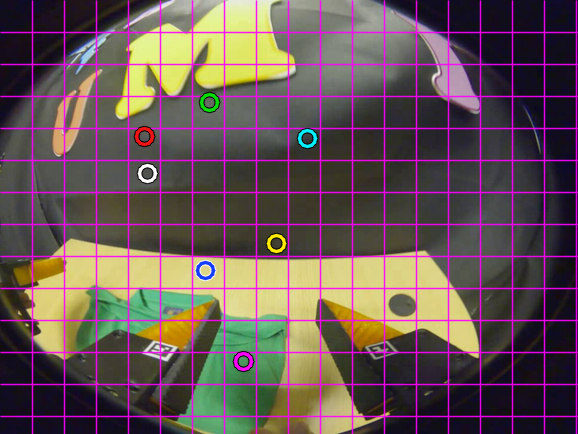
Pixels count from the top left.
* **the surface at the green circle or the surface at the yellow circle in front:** surface at the green circle
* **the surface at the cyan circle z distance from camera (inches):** 9.6
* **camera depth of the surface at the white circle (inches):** 10.4
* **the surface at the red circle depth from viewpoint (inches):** 9.1
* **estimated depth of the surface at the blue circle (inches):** 13.1
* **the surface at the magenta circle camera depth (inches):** 6.6
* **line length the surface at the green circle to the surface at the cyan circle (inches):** 6.1
